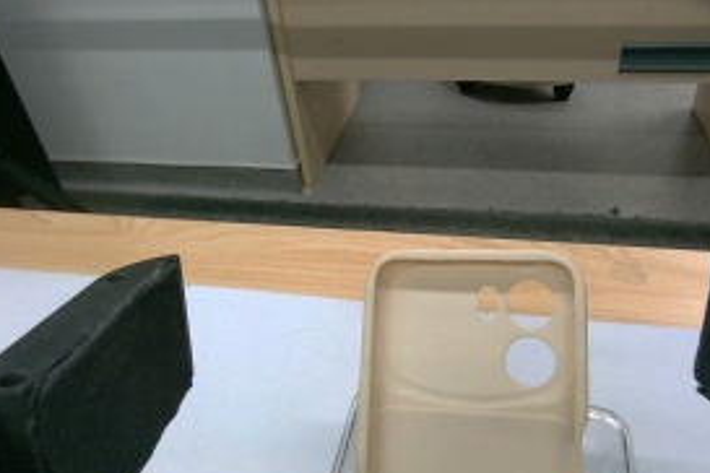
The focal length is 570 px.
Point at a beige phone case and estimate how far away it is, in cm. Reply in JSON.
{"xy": [477, 409], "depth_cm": 20.6}
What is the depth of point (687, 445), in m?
0.265
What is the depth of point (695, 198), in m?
1.471
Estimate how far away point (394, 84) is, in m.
2.195
